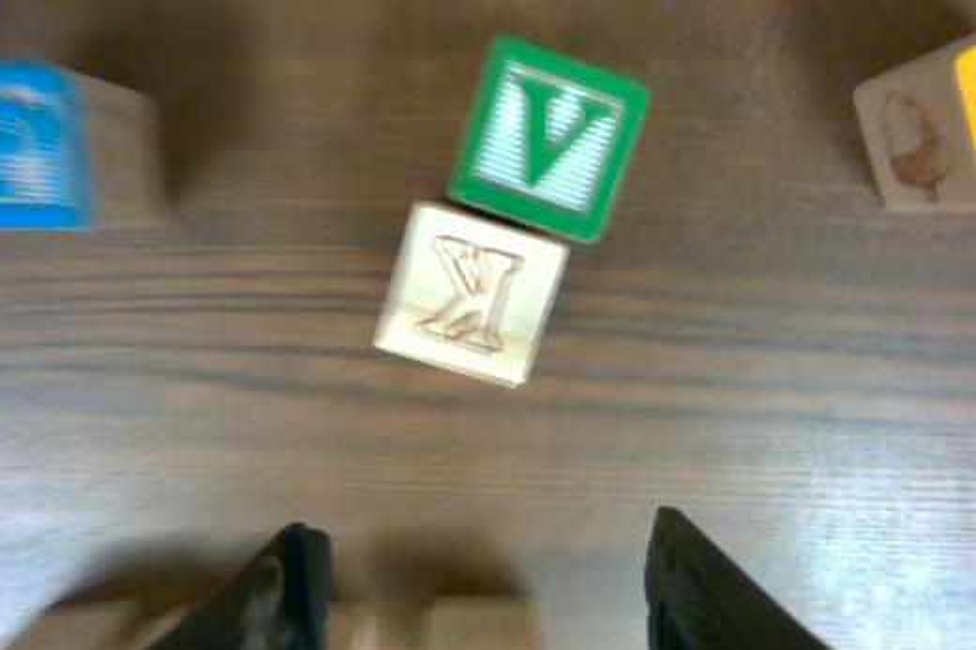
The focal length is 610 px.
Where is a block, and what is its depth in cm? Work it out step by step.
Position in the image: (560, 111)
Opposite edges: (521, 222), (575, 60)
Apparent size = sqrt((575 - 521)**2 + (222 - 60)**2) = 171 px
Real size ~ 3.1 cm
Distance = focal length * real size / apparent size = 610 * 3.1 / 171 = 11.1 cm
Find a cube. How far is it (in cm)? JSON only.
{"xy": [963, 111], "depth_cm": 11.3}
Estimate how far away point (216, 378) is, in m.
0.160
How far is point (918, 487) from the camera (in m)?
0.161
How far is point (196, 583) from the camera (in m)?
0.173
